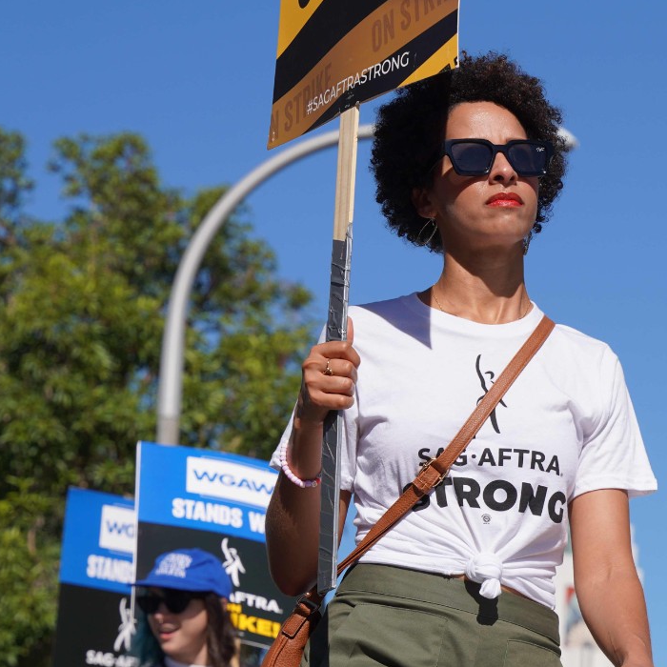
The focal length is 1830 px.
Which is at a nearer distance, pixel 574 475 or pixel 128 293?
pixel 574 475

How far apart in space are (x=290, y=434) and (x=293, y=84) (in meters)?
0.88

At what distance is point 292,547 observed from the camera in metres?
3.60

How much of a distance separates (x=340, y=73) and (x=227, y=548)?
489 cm

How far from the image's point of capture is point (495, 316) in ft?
12.6

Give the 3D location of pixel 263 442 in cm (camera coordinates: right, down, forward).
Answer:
(-75, 117, 1967)

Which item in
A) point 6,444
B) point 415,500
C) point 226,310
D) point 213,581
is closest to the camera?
point 415,500

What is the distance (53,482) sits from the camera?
64.5 ft

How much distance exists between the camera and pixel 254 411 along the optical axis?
1947cm

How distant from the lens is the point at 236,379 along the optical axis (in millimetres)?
20586

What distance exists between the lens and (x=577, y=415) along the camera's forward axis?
3675mm

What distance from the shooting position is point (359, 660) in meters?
3.35

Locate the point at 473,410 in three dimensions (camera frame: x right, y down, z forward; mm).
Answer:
(273, 150, 3561)

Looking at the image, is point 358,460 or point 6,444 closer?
point 358,460

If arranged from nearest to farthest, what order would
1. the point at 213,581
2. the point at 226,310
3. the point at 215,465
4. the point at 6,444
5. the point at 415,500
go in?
the point at 415,500
the point at 213,581
the point at 215,465
the point at 6,444
the point at 226,310

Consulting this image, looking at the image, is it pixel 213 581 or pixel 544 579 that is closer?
pixel 544 579

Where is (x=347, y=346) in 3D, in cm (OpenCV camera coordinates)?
(3, 2, 339)

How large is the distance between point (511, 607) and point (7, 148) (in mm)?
26739

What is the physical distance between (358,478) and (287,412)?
16.4 meters

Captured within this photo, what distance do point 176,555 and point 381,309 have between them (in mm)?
3160

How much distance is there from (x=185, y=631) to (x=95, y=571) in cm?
360

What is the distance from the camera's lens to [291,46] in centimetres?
405

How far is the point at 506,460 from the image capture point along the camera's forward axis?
3519 millimetres
